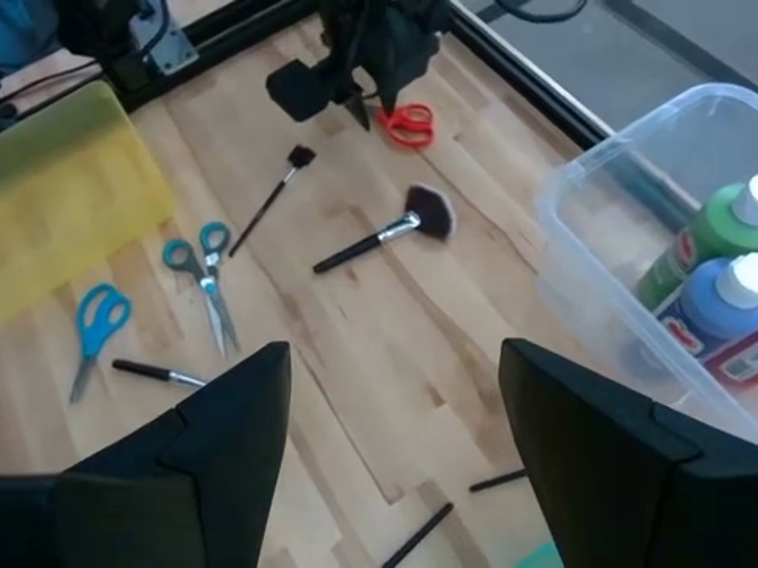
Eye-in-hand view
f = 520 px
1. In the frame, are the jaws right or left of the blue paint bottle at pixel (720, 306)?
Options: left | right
left
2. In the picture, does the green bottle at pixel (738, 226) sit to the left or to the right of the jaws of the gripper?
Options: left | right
right
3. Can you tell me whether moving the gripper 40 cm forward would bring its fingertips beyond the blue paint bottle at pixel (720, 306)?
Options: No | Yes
Yes
